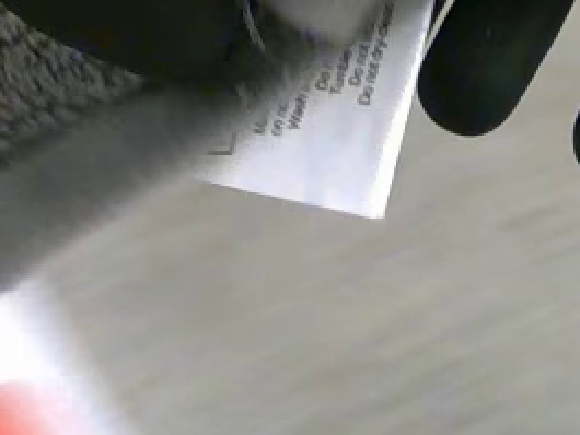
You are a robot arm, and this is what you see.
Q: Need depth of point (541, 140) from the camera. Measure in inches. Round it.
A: I'd say 22 inches.
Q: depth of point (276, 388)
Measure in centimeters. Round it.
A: It's roughly 64 centimeters from the lens.
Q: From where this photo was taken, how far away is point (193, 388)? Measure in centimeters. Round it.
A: Around 65 centimeters.
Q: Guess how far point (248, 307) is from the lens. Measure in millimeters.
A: Roughly 625 millimeters from the viewpoint.
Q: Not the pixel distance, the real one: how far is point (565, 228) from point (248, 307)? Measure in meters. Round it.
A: Straight line: 0.23 meters.
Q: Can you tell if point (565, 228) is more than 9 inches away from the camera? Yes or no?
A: Yes.
